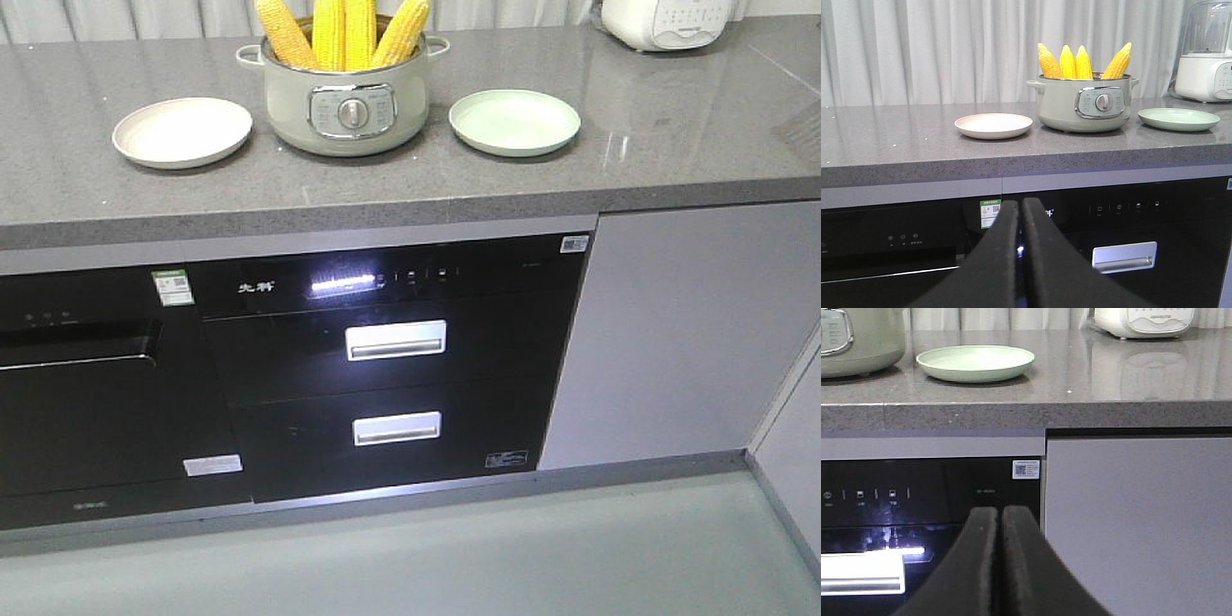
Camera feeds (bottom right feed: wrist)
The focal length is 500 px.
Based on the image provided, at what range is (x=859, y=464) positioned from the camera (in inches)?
29.10

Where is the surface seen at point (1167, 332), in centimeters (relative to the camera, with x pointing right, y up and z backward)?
(31.2, 28.7, -110.7)

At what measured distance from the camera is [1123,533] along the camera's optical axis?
0.83m

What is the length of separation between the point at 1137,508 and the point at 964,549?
0.76 m

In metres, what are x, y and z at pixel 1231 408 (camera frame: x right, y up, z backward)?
(0.285, 0.075, -0.714)

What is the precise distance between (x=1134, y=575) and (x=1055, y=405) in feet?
1.11

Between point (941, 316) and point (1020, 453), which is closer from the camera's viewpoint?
point (1020, 453)

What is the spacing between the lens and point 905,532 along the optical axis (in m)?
0.79

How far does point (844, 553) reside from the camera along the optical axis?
79.7 cm

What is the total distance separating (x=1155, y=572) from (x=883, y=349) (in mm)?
584

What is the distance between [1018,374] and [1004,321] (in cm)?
51.4

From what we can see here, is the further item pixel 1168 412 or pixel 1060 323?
pixel 1060 323

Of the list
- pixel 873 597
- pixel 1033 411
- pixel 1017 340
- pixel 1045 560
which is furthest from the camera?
pixel 1017 340

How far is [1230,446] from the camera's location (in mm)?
745

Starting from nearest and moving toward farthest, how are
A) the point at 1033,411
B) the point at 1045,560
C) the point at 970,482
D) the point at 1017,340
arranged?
the point at 1045,560 → the point at 1033,411 → the point at 970,482 → the point at 1017,340

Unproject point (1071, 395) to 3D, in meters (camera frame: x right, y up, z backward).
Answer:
(0.067, 0.100, -0.750)

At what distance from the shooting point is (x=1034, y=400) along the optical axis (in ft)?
2.37

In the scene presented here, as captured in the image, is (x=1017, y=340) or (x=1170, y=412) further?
(x=1017, y=340)

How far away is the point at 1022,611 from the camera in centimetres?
7.5

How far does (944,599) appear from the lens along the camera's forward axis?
7.8cm

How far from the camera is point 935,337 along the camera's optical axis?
3.959 feet

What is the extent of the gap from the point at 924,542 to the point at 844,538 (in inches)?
4.89

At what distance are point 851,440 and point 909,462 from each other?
8.9 centimetres
